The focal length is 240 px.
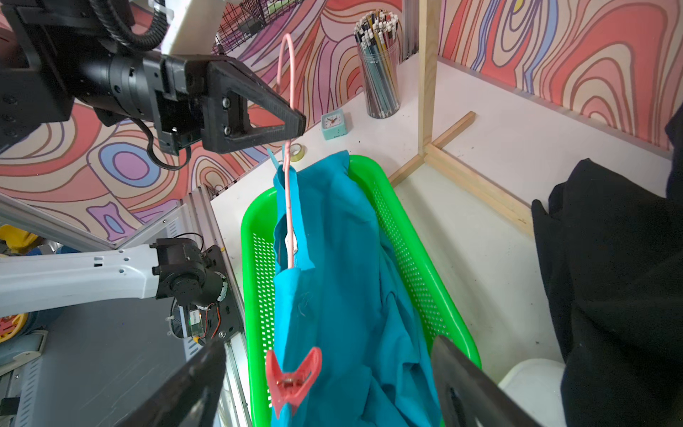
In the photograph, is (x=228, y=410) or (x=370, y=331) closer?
(x=228, y=410)

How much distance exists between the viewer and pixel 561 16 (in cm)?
42.3

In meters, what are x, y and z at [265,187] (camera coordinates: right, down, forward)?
(-0.161, -0.060, 0.596)

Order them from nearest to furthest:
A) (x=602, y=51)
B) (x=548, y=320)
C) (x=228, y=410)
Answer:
(x=228, y=410) < (x=548, y=320) < (x=602, y=51)

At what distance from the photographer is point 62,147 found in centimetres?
46.4

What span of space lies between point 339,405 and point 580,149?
1.813ft

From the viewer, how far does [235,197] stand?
609 mm

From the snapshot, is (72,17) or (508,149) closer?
(72,17)

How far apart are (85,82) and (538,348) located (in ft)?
1.860

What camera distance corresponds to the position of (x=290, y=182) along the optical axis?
245mm

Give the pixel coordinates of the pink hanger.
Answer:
[292, 78]

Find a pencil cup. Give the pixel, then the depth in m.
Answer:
[378, 70], 0.506 m

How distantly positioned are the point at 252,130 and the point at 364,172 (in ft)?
0.831

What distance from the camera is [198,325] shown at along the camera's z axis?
45.1cm

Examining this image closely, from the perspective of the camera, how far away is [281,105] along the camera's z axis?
197 millimetres

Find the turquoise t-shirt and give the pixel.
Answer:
[333,258]

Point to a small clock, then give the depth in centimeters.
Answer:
(334, 123), 60.1 centimeters

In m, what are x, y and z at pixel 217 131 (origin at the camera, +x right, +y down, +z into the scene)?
(-0.094, -0.065, 0.201)

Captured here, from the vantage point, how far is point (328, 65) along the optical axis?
64.6cm

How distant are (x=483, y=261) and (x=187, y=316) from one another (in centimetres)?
54.7

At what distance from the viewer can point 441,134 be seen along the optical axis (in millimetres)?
501
